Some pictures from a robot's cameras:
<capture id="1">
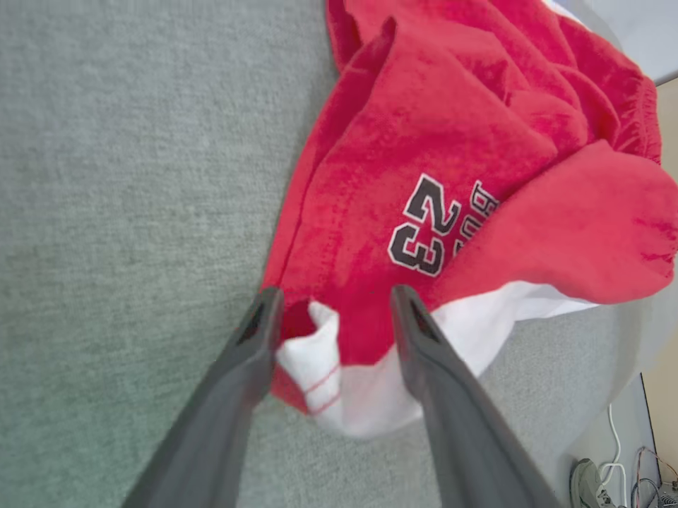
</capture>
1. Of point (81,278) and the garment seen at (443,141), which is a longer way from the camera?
Looks like the garment seen at (443,141).
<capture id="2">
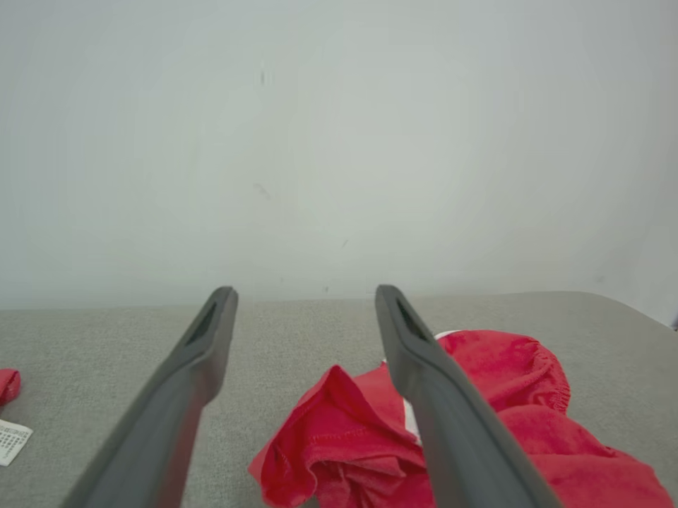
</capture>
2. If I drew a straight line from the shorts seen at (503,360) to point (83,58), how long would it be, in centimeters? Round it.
They're about 57 centimeters apart.
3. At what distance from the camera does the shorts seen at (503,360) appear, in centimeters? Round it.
Somewhere near 31 centimeters.
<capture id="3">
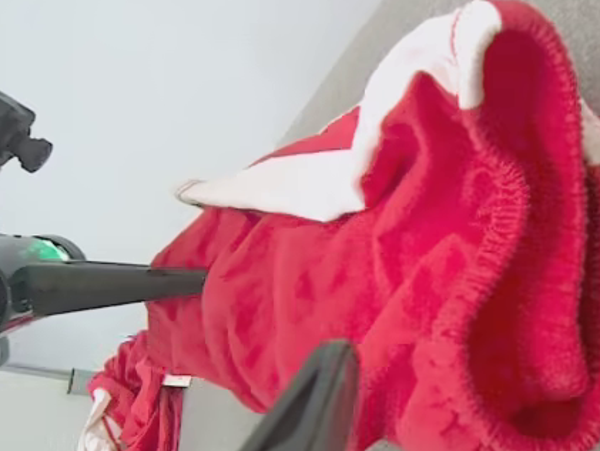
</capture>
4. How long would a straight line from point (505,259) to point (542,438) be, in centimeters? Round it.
I get 5 centimeters.
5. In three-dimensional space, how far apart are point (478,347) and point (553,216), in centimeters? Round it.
I'd say 4 centimeters.
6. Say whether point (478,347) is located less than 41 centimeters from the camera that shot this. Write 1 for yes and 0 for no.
1
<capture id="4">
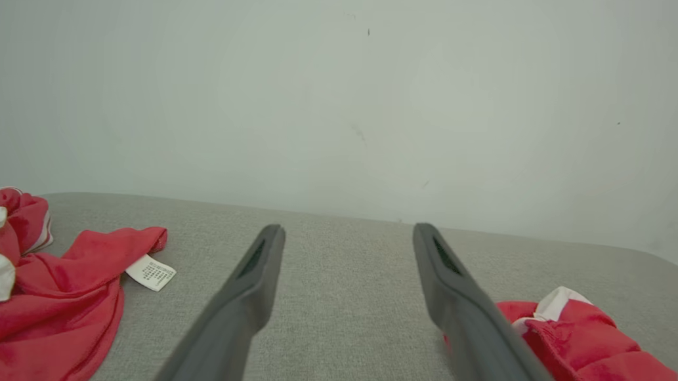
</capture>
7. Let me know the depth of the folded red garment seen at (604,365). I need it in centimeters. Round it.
It's about 19 centimeters away.
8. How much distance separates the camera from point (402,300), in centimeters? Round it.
28 centimeters from the camera.
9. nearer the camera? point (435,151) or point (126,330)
Point (126,330).
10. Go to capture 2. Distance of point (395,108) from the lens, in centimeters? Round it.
It's roughly 57 centimeters from the lens.
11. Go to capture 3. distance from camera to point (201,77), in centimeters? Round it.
About 82 centimeters.
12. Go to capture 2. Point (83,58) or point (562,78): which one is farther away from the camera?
The more distant is point (562,78).
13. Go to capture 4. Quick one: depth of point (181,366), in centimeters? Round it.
6 centimeters or so.
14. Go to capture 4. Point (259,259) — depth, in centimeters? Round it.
9 centimeters, roughly.
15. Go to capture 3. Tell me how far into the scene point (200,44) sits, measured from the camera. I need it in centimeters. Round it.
It's roughly 79 centimeters from the lens.
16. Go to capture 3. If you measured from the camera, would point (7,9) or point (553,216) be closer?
Looks like point (553,216).
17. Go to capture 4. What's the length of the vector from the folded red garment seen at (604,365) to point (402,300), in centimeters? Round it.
About 15 centimeters.
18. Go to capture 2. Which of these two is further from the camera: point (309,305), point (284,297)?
The more distant is point (284,297).
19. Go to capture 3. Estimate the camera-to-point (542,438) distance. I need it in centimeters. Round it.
It's about 16 centimeters away.
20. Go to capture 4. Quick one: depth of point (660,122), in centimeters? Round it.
It's about 68 centimeters away.
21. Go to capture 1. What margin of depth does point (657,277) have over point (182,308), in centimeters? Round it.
Roughly 11 centimeters.
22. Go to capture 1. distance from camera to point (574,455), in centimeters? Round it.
It's roughly 88 centimeters from the lens.
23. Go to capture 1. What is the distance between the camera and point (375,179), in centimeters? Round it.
Roughly 13 centimeters.
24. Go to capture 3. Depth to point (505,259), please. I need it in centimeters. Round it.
17 centimeters.
